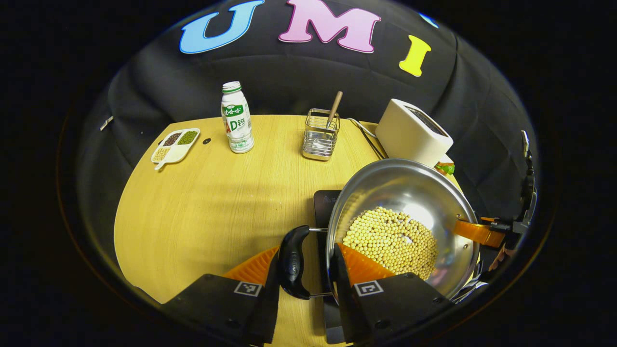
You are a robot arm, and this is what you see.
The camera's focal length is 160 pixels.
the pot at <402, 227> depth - 199 millimeters
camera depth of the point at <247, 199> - 282 millimeters
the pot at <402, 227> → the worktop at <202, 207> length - 365 millimeters
